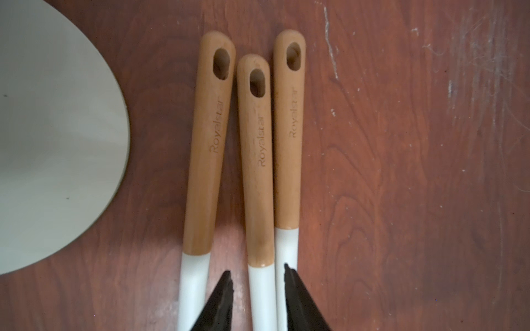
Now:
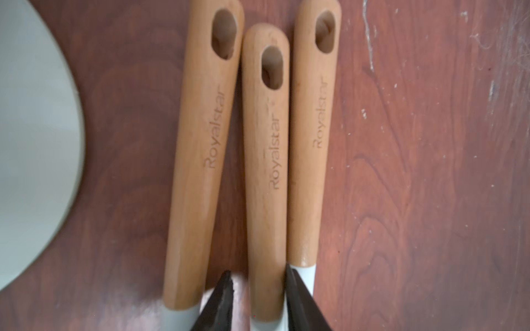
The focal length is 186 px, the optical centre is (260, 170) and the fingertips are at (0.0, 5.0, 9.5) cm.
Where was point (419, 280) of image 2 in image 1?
[398, 254]
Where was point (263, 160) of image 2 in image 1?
[253, 145]
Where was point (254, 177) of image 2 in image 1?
[247, 158]
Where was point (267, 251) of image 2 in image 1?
[258, 211]
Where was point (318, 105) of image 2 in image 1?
[291, 106]
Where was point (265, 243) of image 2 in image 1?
[256, 205]
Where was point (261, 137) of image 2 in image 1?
[250, 130]
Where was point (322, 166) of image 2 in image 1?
[298, 151]
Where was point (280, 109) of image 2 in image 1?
[264, 110]
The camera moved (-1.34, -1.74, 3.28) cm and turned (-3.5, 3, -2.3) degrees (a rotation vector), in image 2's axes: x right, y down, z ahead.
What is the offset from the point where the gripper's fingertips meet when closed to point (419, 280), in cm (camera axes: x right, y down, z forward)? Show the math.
Match in image 1: (398, 254)
Lens distortion: small
Corrected for the turn = (398, 254) rotated by (3.5, -3, 2.3) degrees = (377, 243)
Parallax in x = 377 - 419 = -42 px
Pixels from centre = 377 - 260 = 117 px
Depth = (focal length * move right - pixels from centre * move ahead) / parallax = (186 * (-1.34) - 117 * 3.28) / (-42) = (-249.24 - 383.76) / (-42) = -633 / (-42) = 15.1 cm
Right of the camera: about 12.9 cm
Down from the camera: about 8.3 cm
From the fingertips = (right, down, depth) - fingertips = (12.9, 8.3, 15.1) - (0.0, 5.0, 9.5) = (12.9, 3.3, 5.6) cm
Would closing now pinch that exact spot? no
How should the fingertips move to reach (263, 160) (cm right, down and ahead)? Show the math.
Match in image 1: (253, 145)
Lens distortion: small
Corrected for the turn = (253, 145) rotated by (3.5, -3, 2.3) degrees = (244, 133)
Parallax in y = 133 - 160 = -27 px
Pixels from centre = 133 - 170 = -37 px
Depth = (focal length * move down - pixels from centre * move ahead) / parallax = (186 * (-1.74) - (-37) * 3.28) / (-27) = (-323.64 - (-121.36)) / (-27) = -202.28 / (-27) = 7.5 cm
Right of the camera = (x - centre x) * depth / focal length = (263 - 260) * 7.5 / 186 = 0.1 cm
Down from the camera = (y - centre y) * depth / focal length = (160 - 170) * 7.5 / 186 = -0.4 cm
From the fingertips = (right, down, depth) - fingertips = (0.1, -0.4, 7.5) - (0.0, 5.0, 9.5) = (0.1, -5.4, -2.0) cm
Would closing now pinch that exact spot? no
